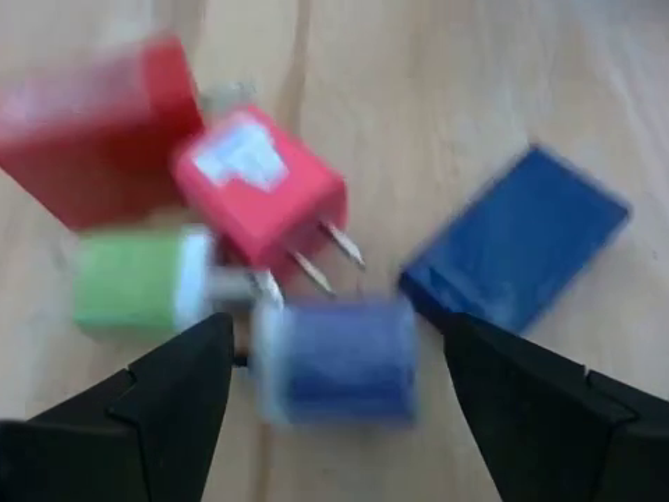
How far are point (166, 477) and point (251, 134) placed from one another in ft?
0.279

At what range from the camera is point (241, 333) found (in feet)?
0.403

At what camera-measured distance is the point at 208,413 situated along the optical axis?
8.4 cm

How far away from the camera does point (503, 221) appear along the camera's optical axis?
0.424 feet

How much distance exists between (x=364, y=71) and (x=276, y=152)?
0.082m

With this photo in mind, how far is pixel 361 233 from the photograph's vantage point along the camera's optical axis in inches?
5.77

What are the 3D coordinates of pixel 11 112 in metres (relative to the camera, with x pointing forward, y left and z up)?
(0.111, 0.085, 0.036)

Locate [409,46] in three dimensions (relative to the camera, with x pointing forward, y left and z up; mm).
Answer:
(187, -30, 83)

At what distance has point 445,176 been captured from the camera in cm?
15.7

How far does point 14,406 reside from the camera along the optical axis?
12.0cm

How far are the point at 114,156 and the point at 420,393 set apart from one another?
10.5 cm

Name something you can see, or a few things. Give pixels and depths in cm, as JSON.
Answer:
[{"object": "purple charger", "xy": [342, 360], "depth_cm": 9.9}]

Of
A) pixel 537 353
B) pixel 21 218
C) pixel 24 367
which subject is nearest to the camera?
pixel 537 353

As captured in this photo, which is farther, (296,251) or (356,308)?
(296,251)

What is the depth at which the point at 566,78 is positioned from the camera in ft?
0.584

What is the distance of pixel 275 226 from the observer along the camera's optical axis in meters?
0.110

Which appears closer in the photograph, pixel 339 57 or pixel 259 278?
pixel 259 278

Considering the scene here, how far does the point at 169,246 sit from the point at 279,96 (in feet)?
0.294
